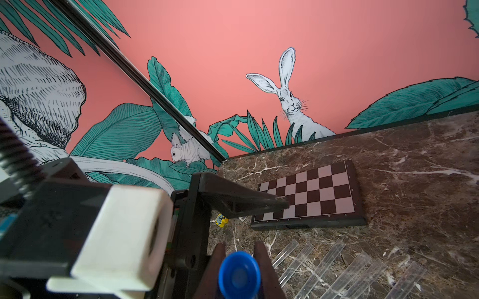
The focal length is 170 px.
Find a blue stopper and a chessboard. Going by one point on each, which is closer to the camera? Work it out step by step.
Blue stopper: at (240, 274), depth ≈ 6.8 cm
Chessboard: at (321, 191), depth ≈ 40.8 cm
Depths: 6.8 < 40.8
Answer: blue stopper
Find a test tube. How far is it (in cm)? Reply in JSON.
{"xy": [306, 250], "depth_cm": 37.4}
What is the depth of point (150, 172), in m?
0.751
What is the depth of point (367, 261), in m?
0.298
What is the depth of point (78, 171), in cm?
13.3
